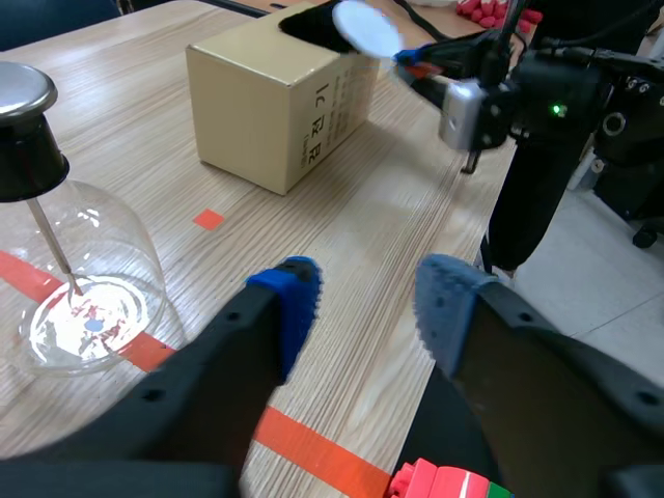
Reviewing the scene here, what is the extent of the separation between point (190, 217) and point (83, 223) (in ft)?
0.470

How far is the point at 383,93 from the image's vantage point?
49.4cm

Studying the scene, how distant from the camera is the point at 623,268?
128.0 centimetres

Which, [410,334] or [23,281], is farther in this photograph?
[410,334]

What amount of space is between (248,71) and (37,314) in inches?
7.89

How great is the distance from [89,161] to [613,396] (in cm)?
40.8

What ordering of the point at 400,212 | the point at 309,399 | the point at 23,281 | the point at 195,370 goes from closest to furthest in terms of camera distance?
the point at 195,370, the point at 23,281, the point at 309,399, the point at 400,212

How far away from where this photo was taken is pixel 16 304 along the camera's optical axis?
0.598 ft

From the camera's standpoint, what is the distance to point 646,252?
52.91 inches

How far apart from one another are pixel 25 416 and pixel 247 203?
0.666 feet

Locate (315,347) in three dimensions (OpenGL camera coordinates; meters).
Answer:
(-0.013, -0.057, -0.259)

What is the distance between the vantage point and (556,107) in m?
0.291

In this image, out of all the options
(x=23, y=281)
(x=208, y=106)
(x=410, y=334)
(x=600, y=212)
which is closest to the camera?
(x=23, y=281)

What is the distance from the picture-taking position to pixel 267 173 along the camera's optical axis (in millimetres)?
342

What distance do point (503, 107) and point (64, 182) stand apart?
10.34 inches

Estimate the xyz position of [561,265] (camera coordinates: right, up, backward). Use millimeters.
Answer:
(699, -24, -1258)

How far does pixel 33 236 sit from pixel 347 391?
176mm

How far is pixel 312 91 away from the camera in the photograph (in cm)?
30.3

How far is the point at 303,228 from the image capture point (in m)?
0.328

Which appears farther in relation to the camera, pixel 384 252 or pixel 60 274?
pixel 384 252

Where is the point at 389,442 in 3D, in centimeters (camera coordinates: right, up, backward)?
(2.9, -10.2, -22.3)

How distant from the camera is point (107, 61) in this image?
1.595ft

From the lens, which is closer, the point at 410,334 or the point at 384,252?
the point at 410,334
